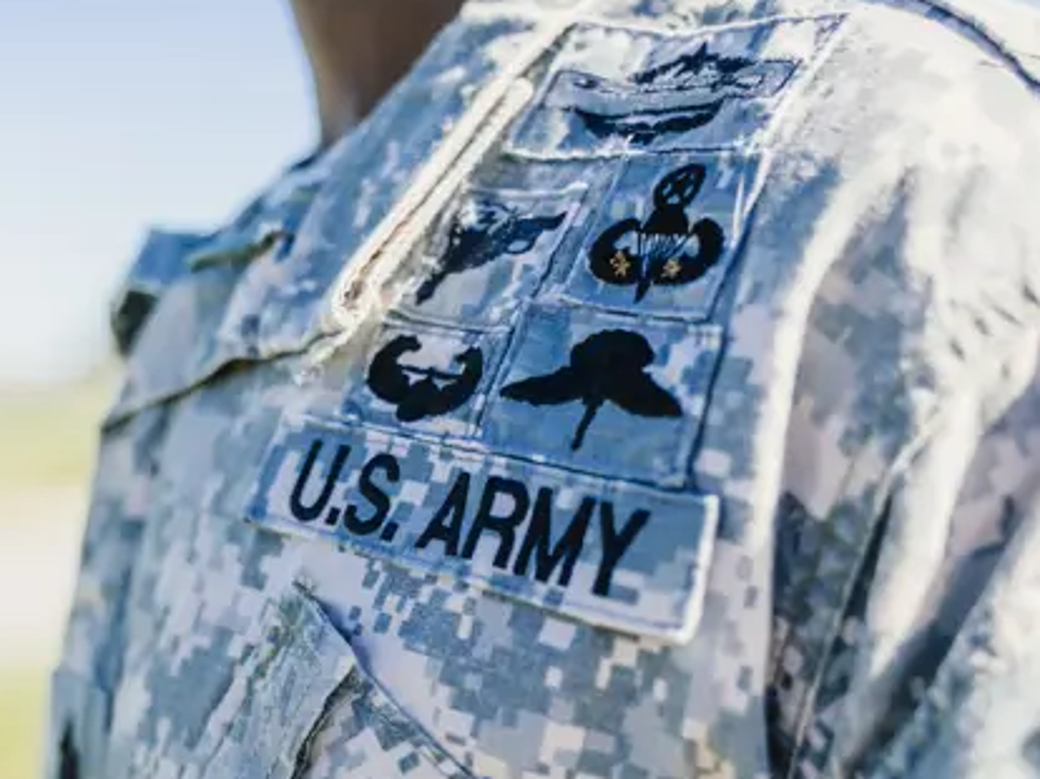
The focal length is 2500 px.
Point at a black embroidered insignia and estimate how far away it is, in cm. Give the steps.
Pixel: (677, 94)
Edges: (576, 116), (795, 64)
Size in the image = sqrt((795 - 576)^2 + (116 - 64)^2) = 225 px
True size ≈ 6.0 cm
Depth = focal length * true size / size in the image = 2500 * 6.0 / 225 = 66.7 cm
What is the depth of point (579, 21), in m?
0.718
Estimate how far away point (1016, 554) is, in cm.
56.0
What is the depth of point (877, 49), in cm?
63.4
